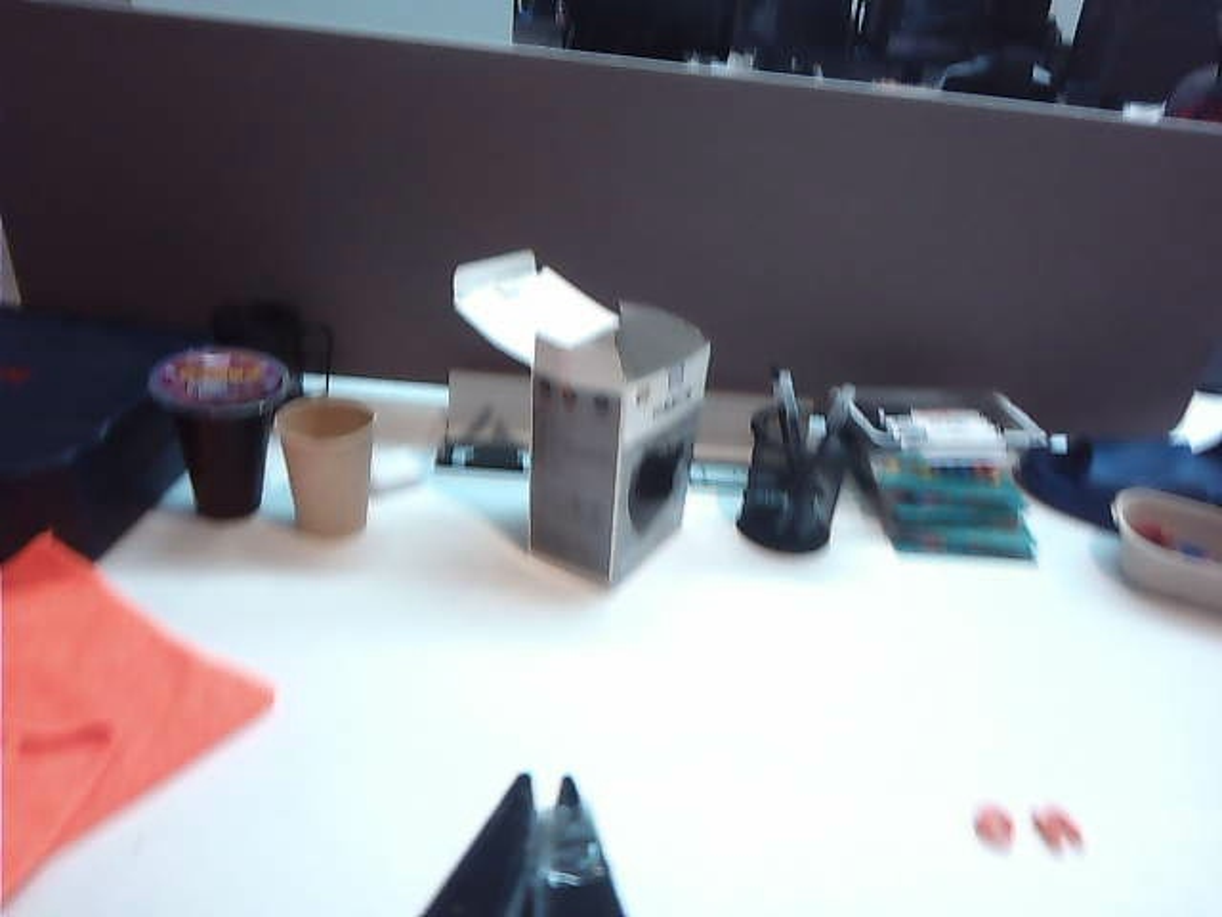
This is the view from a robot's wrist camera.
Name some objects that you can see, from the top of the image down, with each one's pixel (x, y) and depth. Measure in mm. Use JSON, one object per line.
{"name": "gray cardboard box", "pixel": [615, 400], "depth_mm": 593}
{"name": "dark cup with lid", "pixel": [222, 402], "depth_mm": 638}
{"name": "pen", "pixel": [793, 438], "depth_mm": 718}
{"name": "brown paper cup", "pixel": [325, 442], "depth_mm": 638}
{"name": "black case", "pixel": [84, 447], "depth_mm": 613}
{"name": "dark blue cloth", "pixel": [1081, 482], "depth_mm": 840}
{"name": "black pen holder", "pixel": [789, 501], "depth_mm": 723}
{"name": "teal packet", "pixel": [902, 512], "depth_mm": 775}
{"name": "teal packet", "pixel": [1016, 543], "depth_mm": 771}
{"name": "beige bowl", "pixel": [1171, 545], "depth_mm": 789}
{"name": "orange cloth", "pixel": [102, 703], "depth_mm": 517}
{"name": "small red candy", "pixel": [1053, 824], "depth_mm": 512}
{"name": "small red candy", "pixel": [993, 826], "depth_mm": 508}

